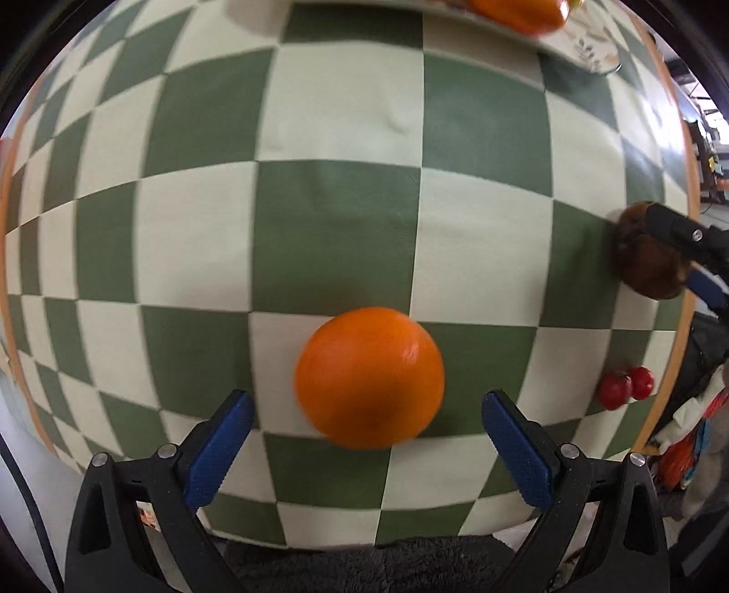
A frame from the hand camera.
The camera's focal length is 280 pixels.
depth of the spot at 526,376
Tell me briefly.
It's roughly 142 millimetres from the lens.

what is distance of the spot at 283,477 to the camera
Tell me briefly.
That's 156 millimetres.

As seen in the photo, which lies farther from the camera: the spot at 377,120 or the spot at 178,424? Tell me briefly.
The spot at 178,424 is farther.

What is the distance between the camera and the spot at 247,316? Tell me briefly.
About 132 millimetres from the camera.

